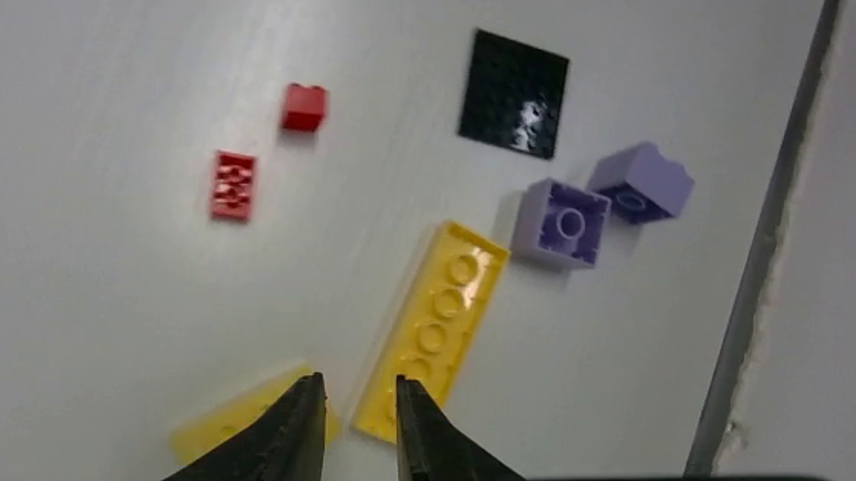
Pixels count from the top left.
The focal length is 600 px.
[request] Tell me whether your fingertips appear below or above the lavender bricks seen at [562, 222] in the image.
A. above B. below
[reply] B.
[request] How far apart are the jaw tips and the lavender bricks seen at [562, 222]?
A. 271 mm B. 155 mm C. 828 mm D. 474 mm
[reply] B.
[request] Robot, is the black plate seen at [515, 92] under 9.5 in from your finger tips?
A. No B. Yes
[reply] B.
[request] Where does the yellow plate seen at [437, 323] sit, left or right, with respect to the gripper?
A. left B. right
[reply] B.
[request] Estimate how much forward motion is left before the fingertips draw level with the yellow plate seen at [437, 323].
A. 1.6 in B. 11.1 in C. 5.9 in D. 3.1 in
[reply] D.
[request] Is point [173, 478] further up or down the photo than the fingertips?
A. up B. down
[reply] B.
